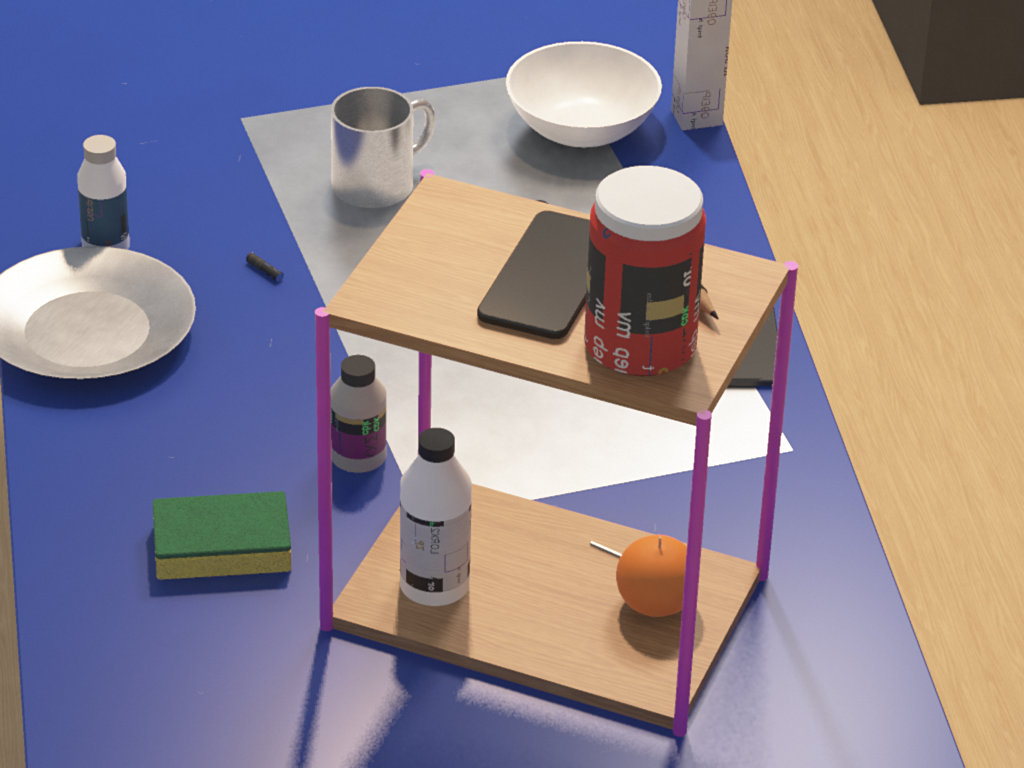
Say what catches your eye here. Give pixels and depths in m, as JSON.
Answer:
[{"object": "bowl", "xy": [583, 92], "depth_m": 3.419}, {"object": "bottle", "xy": [358, 416], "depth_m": 2.912}]

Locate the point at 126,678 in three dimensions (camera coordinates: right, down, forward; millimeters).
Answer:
(-316, 241, 2738)

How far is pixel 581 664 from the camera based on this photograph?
274.4cm

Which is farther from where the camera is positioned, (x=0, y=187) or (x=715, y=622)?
(x=0, y=187)

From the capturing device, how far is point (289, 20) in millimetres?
3533

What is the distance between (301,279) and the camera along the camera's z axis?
124.94 inches

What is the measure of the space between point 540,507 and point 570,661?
0.642 ft

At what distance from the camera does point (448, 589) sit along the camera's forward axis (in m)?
2.788

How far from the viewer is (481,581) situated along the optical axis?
2822mm

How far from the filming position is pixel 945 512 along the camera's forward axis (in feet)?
13.636

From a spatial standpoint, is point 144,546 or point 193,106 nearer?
point 144,546

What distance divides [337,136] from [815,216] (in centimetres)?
153.2

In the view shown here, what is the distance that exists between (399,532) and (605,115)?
691mm

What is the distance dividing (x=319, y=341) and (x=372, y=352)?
488 mm

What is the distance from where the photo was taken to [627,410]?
3.029 metres

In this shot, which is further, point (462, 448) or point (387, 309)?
point (462, 448)

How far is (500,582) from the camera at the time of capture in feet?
9.256

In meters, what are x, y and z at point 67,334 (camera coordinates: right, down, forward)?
(-0.411, -0.046, 3.091)
